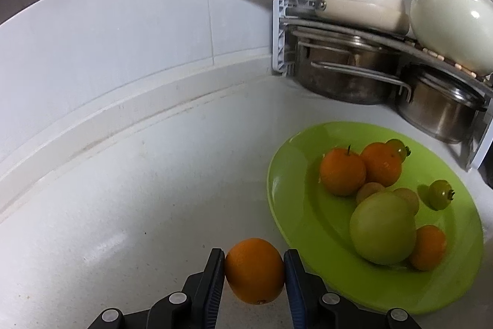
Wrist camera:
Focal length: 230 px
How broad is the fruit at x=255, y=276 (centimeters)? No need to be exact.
3 centimeters
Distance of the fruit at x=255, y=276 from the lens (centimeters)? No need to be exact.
11 centimeters
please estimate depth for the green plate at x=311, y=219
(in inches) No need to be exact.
7 inches
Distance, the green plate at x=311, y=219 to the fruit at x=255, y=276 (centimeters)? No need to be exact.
8 centimeters
